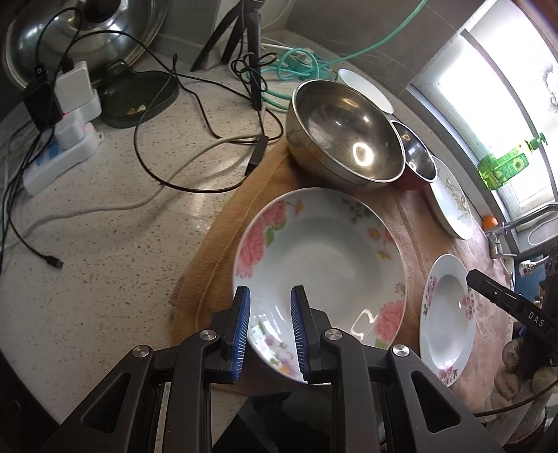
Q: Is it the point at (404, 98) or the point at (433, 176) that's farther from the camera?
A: point at (404, 98)
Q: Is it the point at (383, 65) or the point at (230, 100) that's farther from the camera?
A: point at (383, 65)
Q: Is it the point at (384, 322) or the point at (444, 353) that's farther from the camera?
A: point at (444, 353)
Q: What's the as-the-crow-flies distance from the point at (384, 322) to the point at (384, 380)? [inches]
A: 6.2
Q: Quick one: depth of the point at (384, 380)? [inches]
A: 2.4
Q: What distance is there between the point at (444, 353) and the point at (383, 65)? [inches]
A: 24.6
